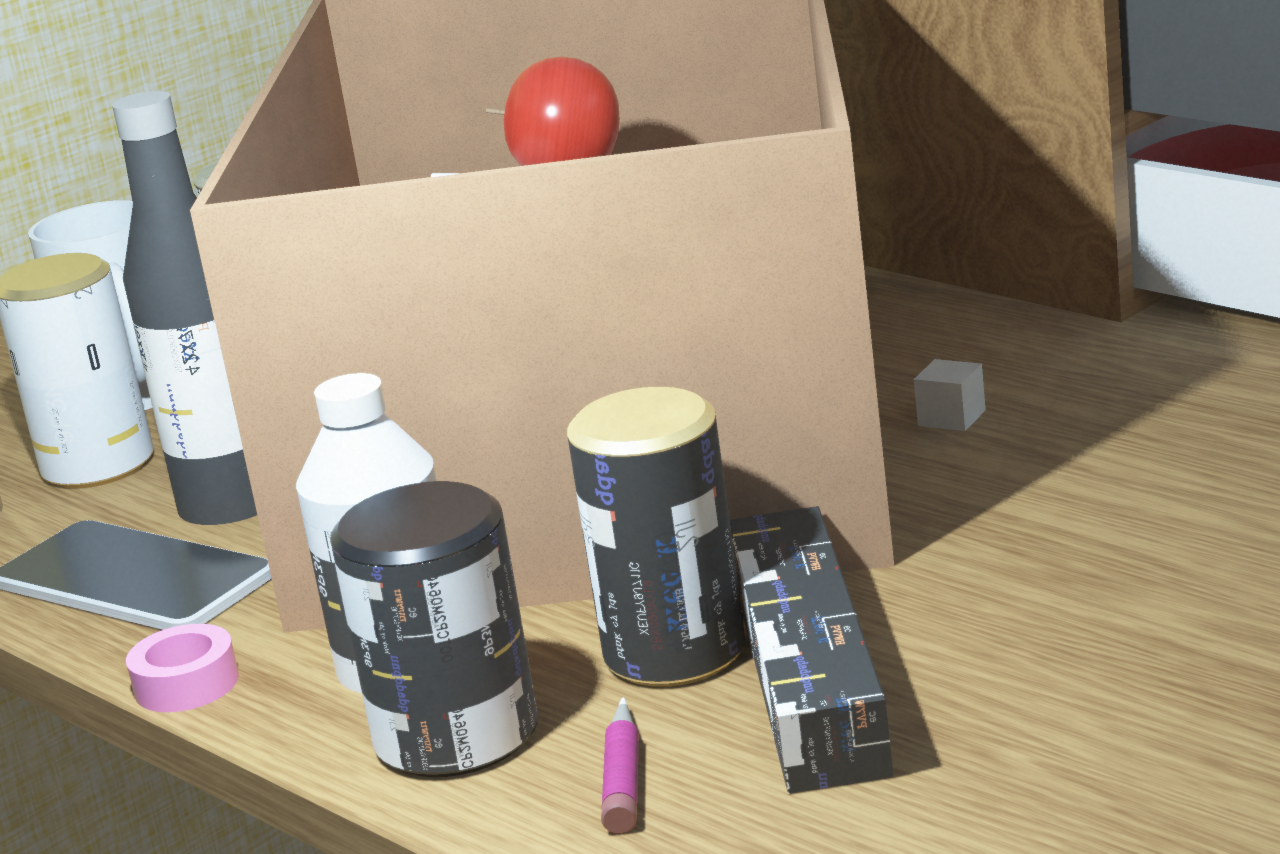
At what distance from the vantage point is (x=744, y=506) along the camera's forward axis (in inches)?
44.91

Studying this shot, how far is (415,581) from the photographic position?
98.9 centimetres

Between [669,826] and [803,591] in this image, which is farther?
[803,591]

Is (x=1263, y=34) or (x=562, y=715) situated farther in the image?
(x=1263, y=34)

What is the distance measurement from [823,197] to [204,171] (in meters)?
0.543

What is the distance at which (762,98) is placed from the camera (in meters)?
1.465

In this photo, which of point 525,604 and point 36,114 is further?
point 36,114

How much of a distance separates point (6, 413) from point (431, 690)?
1.916 ft

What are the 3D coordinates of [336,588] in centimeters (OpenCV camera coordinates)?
(-13.8, 7.3, 108.7)

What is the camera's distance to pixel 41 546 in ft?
4.213

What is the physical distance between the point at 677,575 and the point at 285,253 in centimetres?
23.3

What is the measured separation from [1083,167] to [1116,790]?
508 millimetres

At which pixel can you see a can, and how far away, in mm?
[435, 627], 998 mm

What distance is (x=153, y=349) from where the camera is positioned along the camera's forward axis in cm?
126.3

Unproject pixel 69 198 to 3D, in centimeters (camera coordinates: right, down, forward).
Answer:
(-41.0, -16.4, 172.1)

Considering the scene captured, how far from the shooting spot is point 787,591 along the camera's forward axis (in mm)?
1062

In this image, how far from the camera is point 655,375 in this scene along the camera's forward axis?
1.114 metres

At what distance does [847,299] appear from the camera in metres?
1.097
